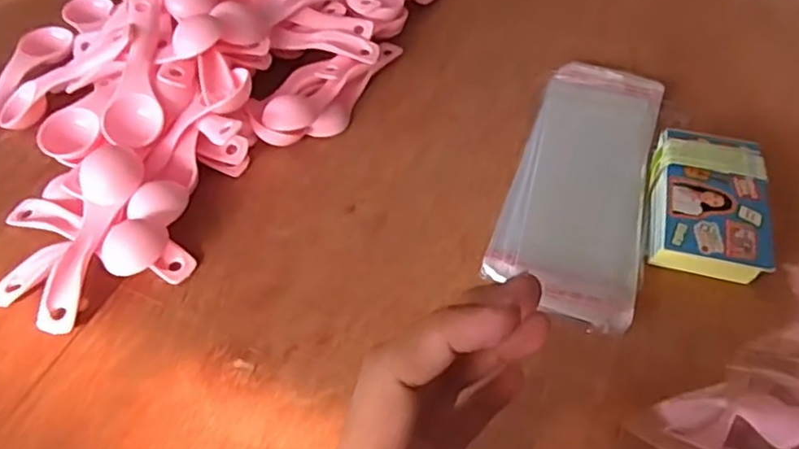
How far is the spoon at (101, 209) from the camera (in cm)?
36.3
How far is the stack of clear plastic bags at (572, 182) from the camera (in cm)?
43.0
